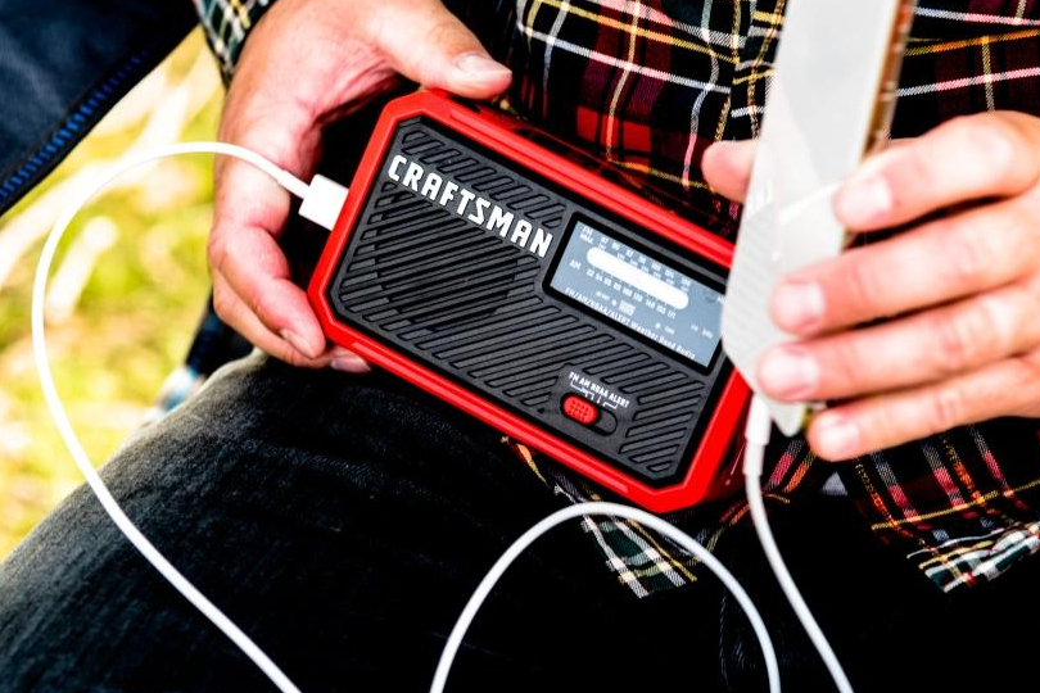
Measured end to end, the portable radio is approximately 15.7 cm.
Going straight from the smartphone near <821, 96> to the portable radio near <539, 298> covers 15.3 cm.
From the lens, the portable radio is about 57.4 cm away.
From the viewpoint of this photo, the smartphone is 45.5 cm away.
